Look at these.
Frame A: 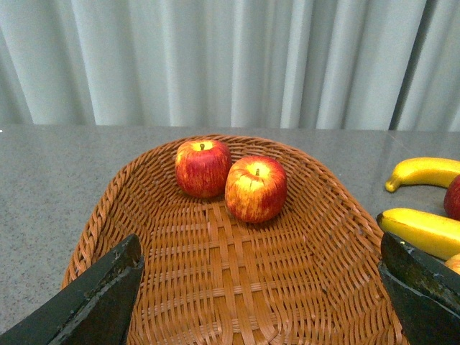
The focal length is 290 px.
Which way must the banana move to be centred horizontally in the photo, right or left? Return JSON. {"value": "left"}
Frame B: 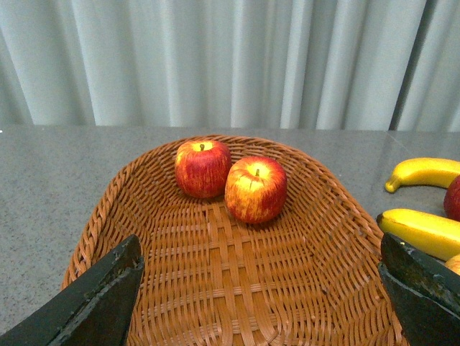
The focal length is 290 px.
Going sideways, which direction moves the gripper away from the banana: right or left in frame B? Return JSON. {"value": "left"}
